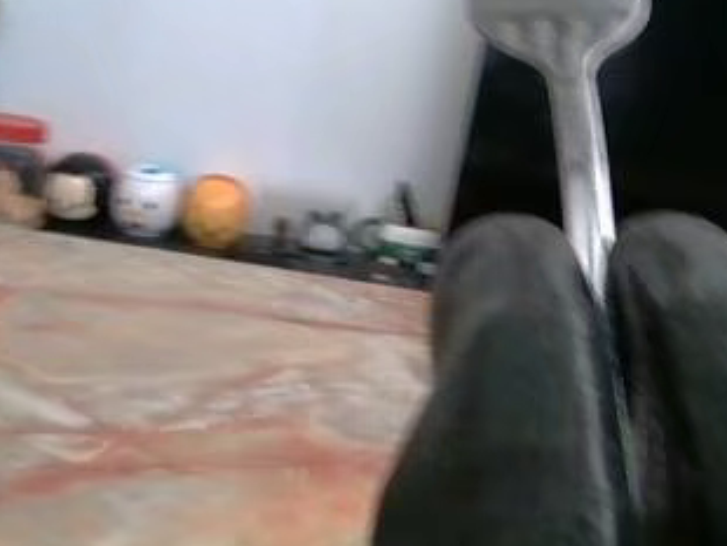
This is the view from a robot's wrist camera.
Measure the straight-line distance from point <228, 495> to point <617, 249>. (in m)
Looks like 0.417 meters.
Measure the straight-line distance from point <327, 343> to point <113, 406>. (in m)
Looks like 0.203 meters.
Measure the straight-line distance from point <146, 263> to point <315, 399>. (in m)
Looks like 0.310 meters.
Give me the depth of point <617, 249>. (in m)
It's about 0.090 meters away.
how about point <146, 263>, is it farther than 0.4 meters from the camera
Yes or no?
yes
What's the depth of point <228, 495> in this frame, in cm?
About 48.1 centimeters.
